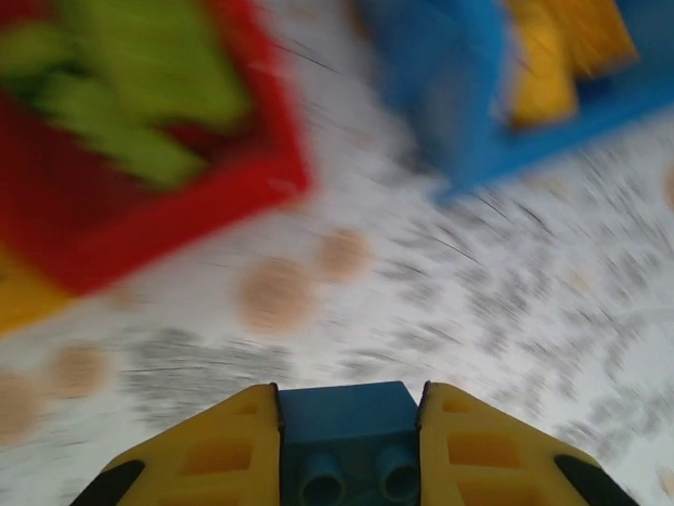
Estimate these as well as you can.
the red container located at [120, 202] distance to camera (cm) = 21.3
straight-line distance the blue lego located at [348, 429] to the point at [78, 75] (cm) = 19.2
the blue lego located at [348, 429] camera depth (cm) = 7.5
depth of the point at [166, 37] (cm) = 18.1
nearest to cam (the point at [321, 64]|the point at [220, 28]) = point at [220, 28]
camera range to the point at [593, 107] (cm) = 18.8
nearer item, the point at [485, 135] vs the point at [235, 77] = point at [485, 135]
